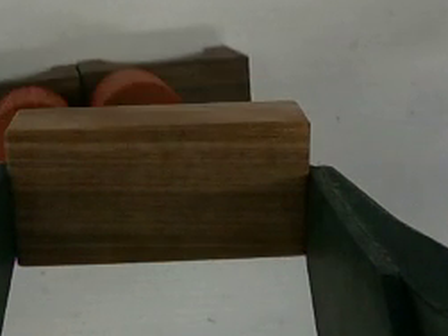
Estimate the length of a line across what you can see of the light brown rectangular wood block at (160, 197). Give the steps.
Real size ≈ 3.2 cm
Endpoints: (157, 105), (162, 259)
Apparent size = √((162 − 157)² + (259 − 105)²) = 154 px
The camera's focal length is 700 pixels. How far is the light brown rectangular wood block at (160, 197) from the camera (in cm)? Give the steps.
Distance from the camera = focal length × real size / apparent size = 700 × 3.2 / 154 = 14.5 cm
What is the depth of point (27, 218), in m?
0.138
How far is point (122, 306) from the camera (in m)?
0.293
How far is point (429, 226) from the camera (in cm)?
33.0
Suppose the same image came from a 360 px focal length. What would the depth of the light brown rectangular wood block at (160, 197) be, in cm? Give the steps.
Distance from the camera = focal length × real size / apparent size = 360 × 3.2 / 154 = 7.5 cm
